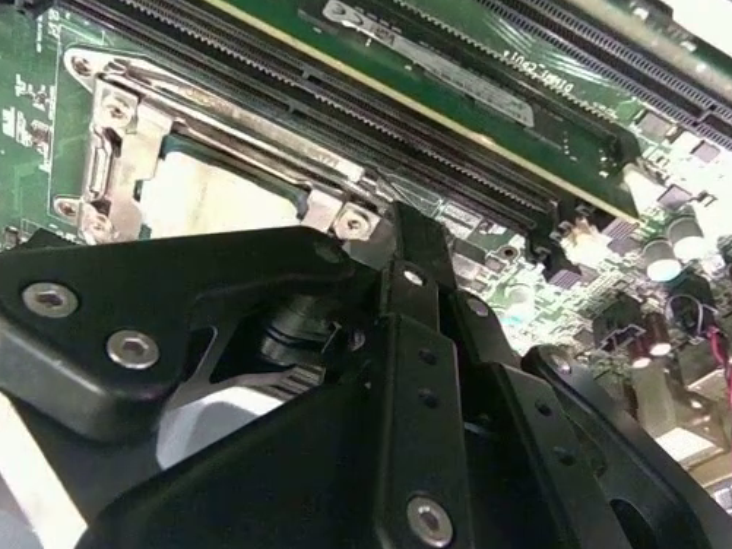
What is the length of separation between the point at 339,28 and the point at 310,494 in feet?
0.272

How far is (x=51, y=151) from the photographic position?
0.173 m

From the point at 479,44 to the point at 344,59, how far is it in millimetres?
41

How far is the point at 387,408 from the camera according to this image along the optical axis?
3.11 inches

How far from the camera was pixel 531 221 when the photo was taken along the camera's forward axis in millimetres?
155

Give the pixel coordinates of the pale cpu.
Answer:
[218, 196]

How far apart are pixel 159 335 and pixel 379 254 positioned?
84 millimetres

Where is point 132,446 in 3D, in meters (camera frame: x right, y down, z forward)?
(-0.030, 0.022, 0.074)

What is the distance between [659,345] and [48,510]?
16.1cm

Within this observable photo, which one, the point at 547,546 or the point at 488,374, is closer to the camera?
the point at 547,546

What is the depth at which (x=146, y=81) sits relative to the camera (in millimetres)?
149

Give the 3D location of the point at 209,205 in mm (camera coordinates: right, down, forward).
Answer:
(-45, -20, 167)

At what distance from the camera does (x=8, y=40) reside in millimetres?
149

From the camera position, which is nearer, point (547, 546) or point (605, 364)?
point (547, 546)

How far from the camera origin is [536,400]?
0.097 meters

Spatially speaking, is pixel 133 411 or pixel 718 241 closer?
pixel 133 411

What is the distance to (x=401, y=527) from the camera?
6.2cm

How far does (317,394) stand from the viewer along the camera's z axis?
8.6cm
